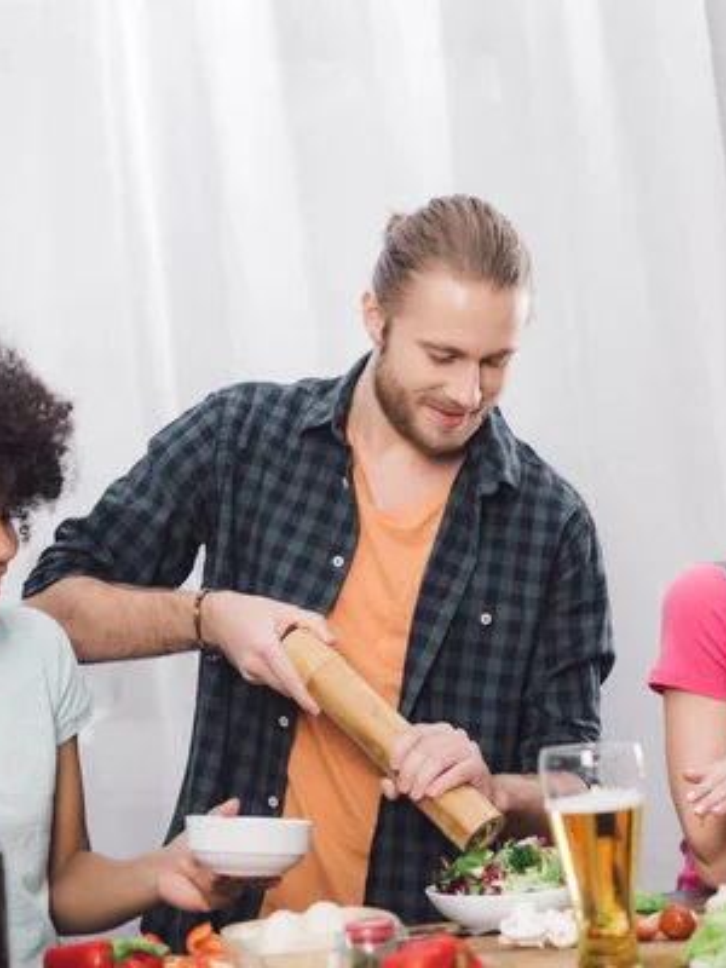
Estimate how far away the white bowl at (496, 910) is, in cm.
196.0
